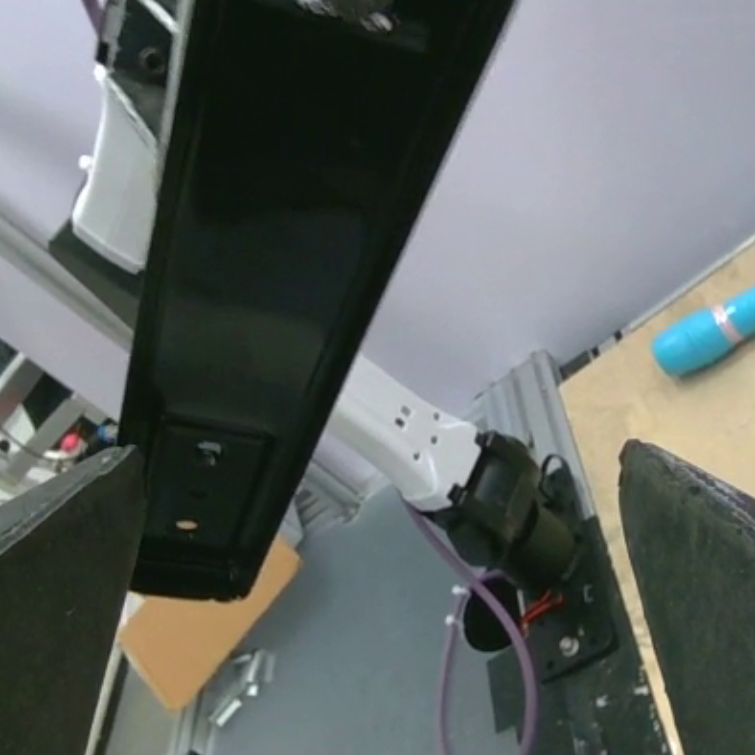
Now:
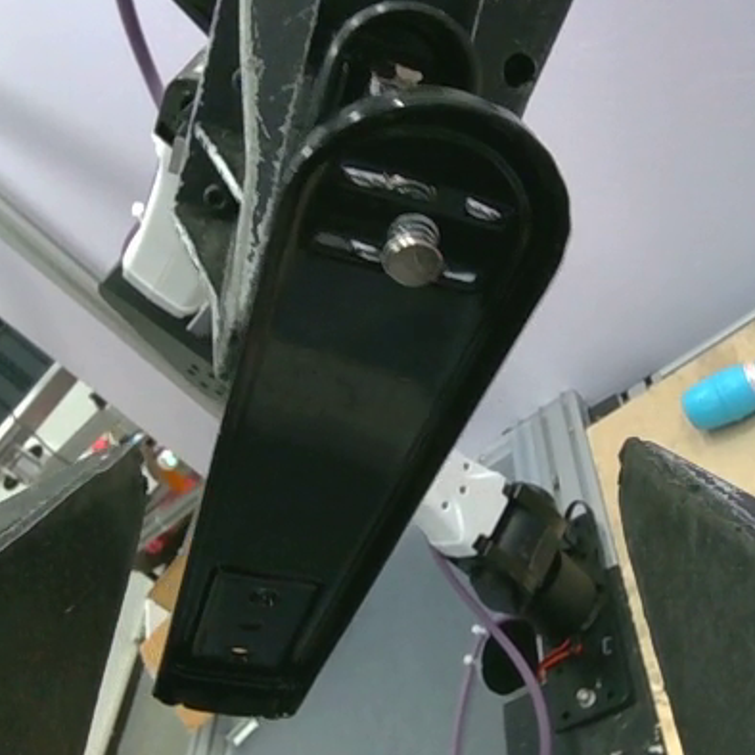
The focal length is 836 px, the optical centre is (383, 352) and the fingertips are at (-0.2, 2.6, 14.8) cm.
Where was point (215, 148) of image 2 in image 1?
out of view
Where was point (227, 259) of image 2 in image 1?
[164, 99]
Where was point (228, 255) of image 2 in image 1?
[166, 93]
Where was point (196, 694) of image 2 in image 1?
[148, 581]
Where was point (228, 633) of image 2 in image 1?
[175, 502]
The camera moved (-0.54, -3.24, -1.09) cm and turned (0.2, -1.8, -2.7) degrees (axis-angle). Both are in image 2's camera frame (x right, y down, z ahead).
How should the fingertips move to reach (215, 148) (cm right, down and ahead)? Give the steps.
Match in image 1: out of view, so can't triangulate
Estimated depth: about 19.8 cm
Right of the camera = (x - centre x) * depth / focal length = (215 - 383) * 19.8 / 836 = -4.0 cm
Down from the camera = (y - centre y) * depth / focal length = (148 - 352) * 19.8 / 836 = -4.8 cm
From the fingertips = (right, down, depth) - fingertips = (-4.0, -4.8, 19.8) - (-0.2, 2.6, 14.8) = (-3.8, -7.4, 5.0) cm
Between the fingers? no
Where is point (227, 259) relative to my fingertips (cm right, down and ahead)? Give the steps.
Match in image 1: (164, 99)
Lens distortion: small
Without the rotation = (164, 99) rotated by (-0.2, 1.8, 2.7) degrees = (204, 95)
Shift in y = 95 - 259 = -164 px
Pixels from centre = 95 - 352 = -257 px
Depth = (focal length * move down - pixels from centre * move ahead) / shift = (836 * (-3.24) - (-257) * (-1.09)) / (-164) = (-2708.64 - 280.13) / (-164) = -2988.77 / (-164) = 18.2 cm
Right of the camera = (x - centre x) * depth / focal length = (227 - 383) * 18.2 / 836 = -3.4 cm
Down from the camera = (y - centre y) * depth / focal length = (259 - 352) * 18.2 / 836 = -2.0 cm
From the fingertips = (right, down, depth) - fingertips = (-3.4, -2.0, 18.2) - (-0.2, 2.6, 14.8) = (-3.2, -4.6, 3.4) cm
Between the fingers? no
